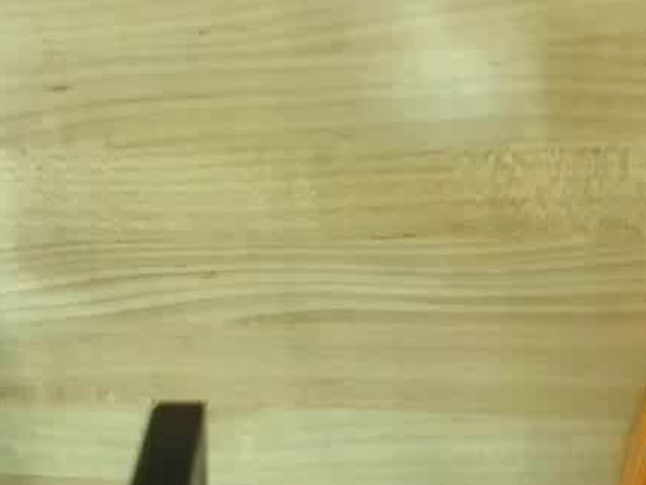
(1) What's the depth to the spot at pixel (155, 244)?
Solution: 329 millimeters
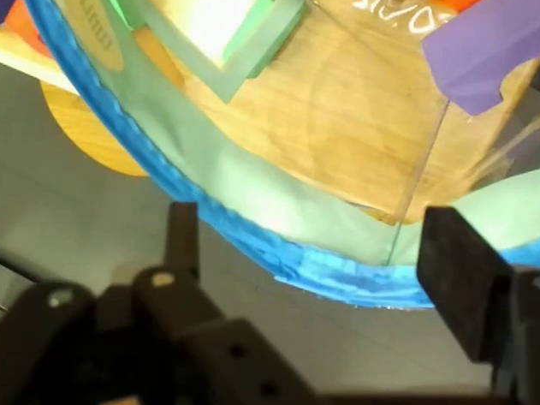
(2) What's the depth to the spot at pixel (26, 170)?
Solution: 2407 millimeters
